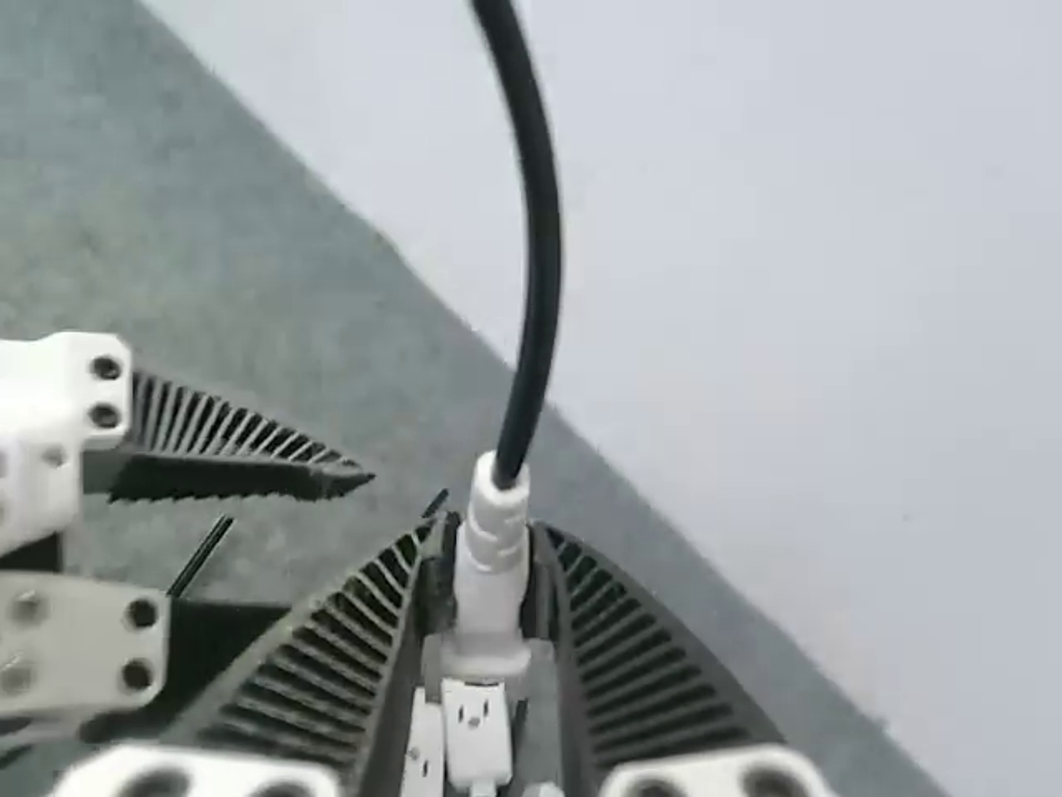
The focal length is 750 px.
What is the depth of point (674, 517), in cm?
49.9
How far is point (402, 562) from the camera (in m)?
0.114
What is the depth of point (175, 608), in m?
0.140
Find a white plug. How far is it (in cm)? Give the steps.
Pixel: (473, 709)
Endpoints: (444, 739), (509, 735)
Apparent span = sqrt((509 - 444)**2 + (739 - 735)**2) = 65 px
Real span ~ 2.9 cm
Distance from the camera = focal length * real span / apparent span = 750 * 2.9 / 65 = 33.5 cm
